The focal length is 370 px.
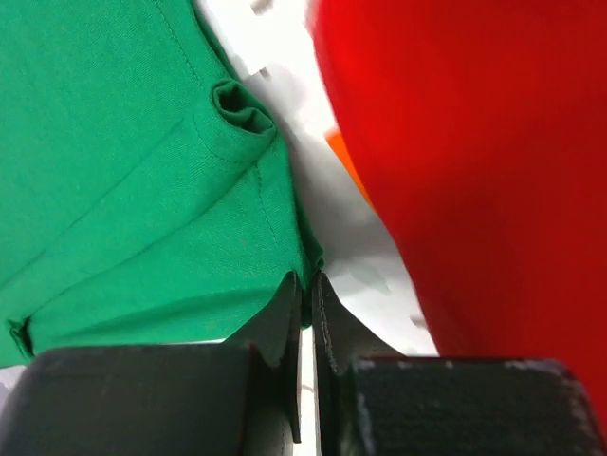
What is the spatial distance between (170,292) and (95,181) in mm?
72

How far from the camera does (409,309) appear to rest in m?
0.159

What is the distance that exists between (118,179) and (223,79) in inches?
3.69

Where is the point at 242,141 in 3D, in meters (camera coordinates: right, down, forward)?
(-0.024, -0.033, 0.131)

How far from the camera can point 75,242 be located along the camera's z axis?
0.767 ft

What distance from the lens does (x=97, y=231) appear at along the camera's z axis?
214 millimetres

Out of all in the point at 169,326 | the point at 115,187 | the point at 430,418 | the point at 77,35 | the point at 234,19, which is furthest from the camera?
the point at 169,326

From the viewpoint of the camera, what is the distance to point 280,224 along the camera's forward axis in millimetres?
153

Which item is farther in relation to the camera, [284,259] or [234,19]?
[284,259]

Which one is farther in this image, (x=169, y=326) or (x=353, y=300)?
(x=169, y=326)

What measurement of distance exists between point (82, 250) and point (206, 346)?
0.786 ft

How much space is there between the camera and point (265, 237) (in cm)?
16.2

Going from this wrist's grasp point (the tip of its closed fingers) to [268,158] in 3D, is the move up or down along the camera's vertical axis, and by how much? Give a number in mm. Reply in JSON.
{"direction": "up", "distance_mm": 47}

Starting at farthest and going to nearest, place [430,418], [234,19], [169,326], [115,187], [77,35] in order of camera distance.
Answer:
[169,326], [115,187], [77,35], [234,19], [430,418]

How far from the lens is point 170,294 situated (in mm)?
215

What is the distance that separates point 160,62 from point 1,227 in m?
0.234

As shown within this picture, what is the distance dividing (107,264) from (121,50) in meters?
0.132

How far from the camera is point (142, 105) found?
15.9cm

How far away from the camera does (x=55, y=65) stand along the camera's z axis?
16.9 centimetres

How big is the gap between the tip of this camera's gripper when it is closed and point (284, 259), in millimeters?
17

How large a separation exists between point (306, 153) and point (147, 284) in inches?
5.57

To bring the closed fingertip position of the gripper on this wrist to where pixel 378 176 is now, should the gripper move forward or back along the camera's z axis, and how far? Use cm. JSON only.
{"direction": "back", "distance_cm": 3.5}

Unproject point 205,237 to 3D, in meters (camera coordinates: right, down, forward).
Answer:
(-0.051, 0.001, 0.179)

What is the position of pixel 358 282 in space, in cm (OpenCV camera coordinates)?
(2.1, 2.1, 16.4)

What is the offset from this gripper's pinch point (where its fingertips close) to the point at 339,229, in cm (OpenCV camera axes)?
(1.3, -2.0, 0.4)

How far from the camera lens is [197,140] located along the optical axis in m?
0.142

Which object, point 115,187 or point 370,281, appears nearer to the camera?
point 370,281
